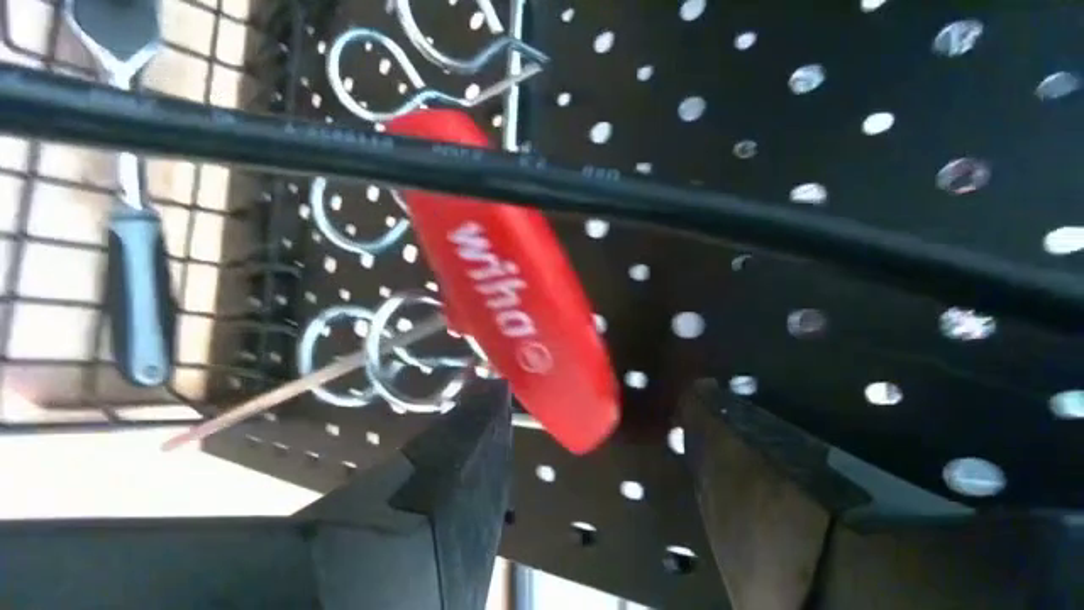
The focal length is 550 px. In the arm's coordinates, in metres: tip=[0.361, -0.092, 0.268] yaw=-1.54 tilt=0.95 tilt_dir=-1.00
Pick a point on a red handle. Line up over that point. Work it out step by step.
Red handle: pixel (517, 304)
Where the gripper would land: (597, 397)
Offset right in the picture ≈ -0.014 m
Offset up in the picture ≈ 0.018 m
Picture right, in the arm's axes = (cos(yaw), sin(yaw)) = (cos(-1.54), sin(-1.54)) = (0.031, -1.000)
Picture up, in the arm's axes = (-sin(yaw), cos(yaw)) = (1.000, 0.031)
Move = offset right * picture right + offset up * picture up = -0.014 * (0.031, -1.000) + 0.018 * (1.000, 0.031) = (0.018, 0.015) m
Goal = tip + move = (0.361, -0.092) + (0.018, 0.015) = (0.379, -0.077) m
Distance to move = sqrt(0.018^2 + 0.015^2) = 0.023 m
Lined up already (within 0.02 m)? 0.023 >= 0.02, so no
